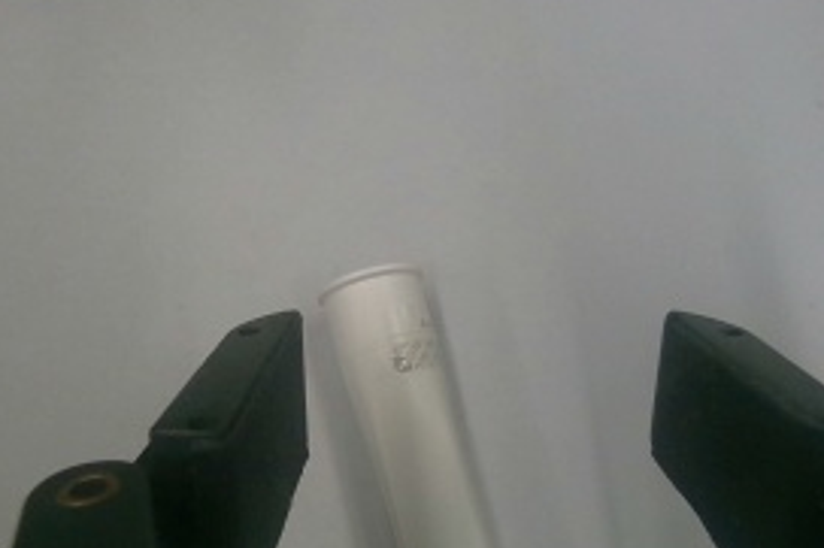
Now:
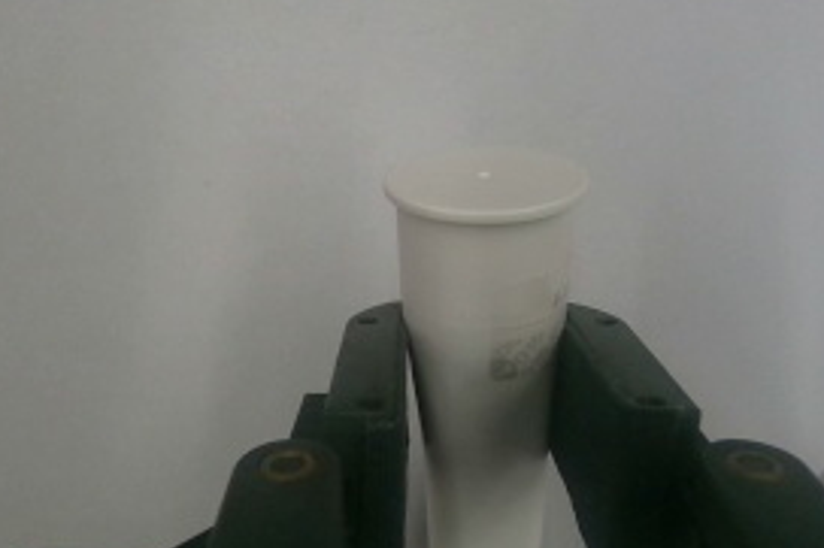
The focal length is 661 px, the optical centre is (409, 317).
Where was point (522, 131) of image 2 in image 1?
[447, 216]
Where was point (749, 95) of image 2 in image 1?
[642, 152]
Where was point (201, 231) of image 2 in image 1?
[179, 349]
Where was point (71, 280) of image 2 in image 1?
[70, 409]
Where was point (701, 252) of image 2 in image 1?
[625, 293]
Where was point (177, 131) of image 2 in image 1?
[149, 267]
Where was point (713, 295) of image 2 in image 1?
[644, 329]
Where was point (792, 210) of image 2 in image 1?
[700, 242]
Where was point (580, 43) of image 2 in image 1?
[485, 135]
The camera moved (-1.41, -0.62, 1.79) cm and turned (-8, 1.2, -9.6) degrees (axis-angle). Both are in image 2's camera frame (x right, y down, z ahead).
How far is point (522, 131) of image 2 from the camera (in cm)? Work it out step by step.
Match in image 1: (447, 216)
Lens distortion: small
With the camera's turn undone = (447, 216) rotated by (8, -1.2, 9.6) degrees = (459, 126)
Parallax in x = 459 - 522 = -63 px
Pixels from centre = 459 - 409 = 50 px
Depth = (focal length * move right - pixels from centre * move ahead) / parallax = (661 * (-1.41) - 50 * 1.79) / (-63) = (-932.01 - 89.5) / (-63) = -1021.51 / (-63) = 16.2 cm
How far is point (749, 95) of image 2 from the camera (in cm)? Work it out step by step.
Match in image 1: (642, 152)
Lens distortion: small
With the camera's turn undone = (642, 152) rotated by (8, -1.2, 9.6) degrees = (669, 94)
Parallax in x = 669 - 749 = -80 px
Pixels from centre = 669 - 409 = 260 px
Depth = (focal length * move right - pixels from centre * move ahead) / parallax = (661 * (-1.41) - 260 * 1.79) / (-80) = (-932.01 - 465.4) / (-80) = -1397.41 / (-80) = 17.5 cm
